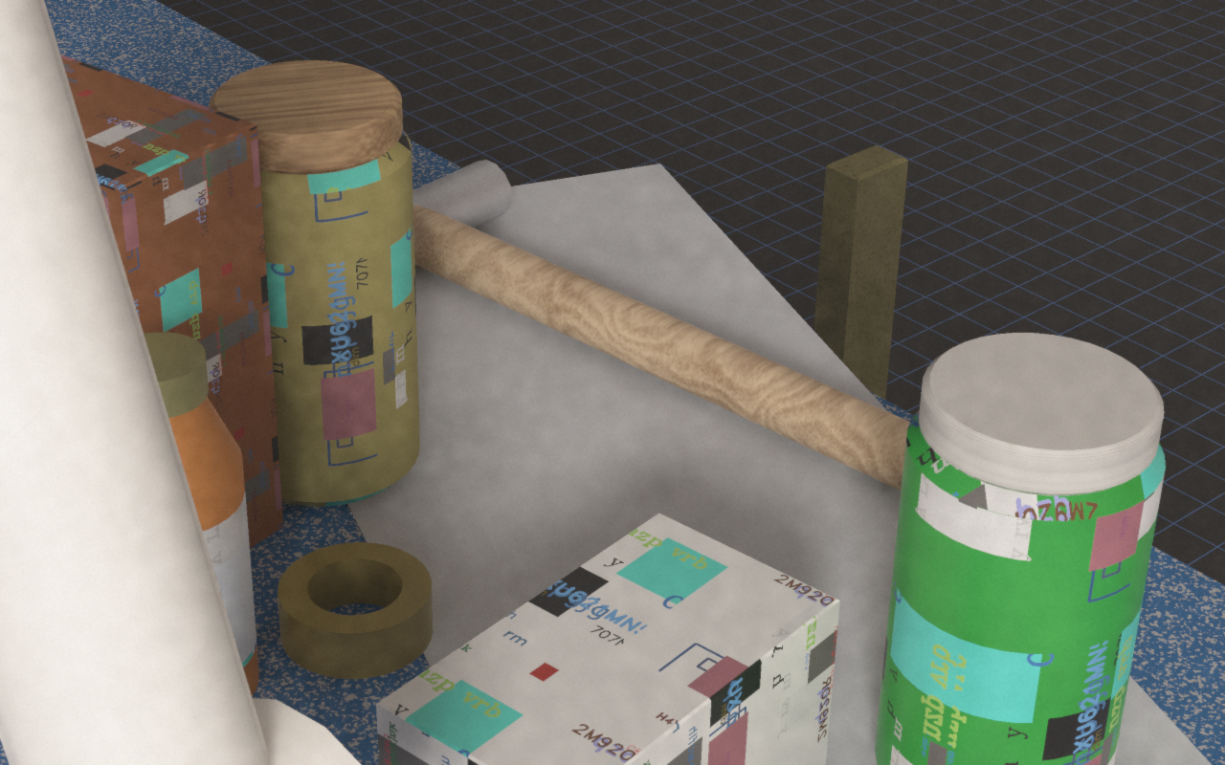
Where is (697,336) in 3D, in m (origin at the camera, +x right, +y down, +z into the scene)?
(0.034, -0.018, 0.910)

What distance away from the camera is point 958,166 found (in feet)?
10.455

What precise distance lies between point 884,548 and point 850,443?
0.158 feet

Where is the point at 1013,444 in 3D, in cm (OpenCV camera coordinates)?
(11.0, 1.7, 62.9)

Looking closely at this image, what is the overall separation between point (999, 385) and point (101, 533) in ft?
1.031

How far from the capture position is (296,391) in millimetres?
815

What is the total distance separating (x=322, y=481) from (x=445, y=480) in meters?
0.052

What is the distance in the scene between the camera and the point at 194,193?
739 mm

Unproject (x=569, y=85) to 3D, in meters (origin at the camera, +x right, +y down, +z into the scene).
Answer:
(-0.063, -0.440, 3.397)

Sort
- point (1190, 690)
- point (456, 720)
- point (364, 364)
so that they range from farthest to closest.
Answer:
point (364, 364) → point (1190, 690) → point (456, 720)

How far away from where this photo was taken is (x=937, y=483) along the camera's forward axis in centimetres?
64.7

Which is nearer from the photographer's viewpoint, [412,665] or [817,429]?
[412,665]

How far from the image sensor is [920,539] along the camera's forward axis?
0.661m

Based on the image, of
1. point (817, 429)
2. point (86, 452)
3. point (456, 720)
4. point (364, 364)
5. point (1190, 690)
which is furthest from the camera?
point (817, 429)

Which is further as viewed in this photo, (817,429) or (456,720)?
(817,429)

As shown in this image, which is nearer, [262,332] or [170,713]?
[170,713]

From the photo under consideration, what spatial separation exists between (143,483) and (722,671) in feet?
0.902

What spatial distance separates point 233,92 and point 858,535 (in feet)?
0.901

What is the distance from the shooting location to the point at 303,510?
2.779 feet

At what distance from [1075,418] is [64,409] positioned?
0.325 meters

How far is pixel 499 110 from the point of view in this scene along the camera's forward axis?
3.317 meters

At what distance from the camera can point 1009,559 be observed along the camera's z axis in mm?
642

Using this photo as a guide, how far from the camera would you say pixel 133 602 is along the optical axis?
1.388ft
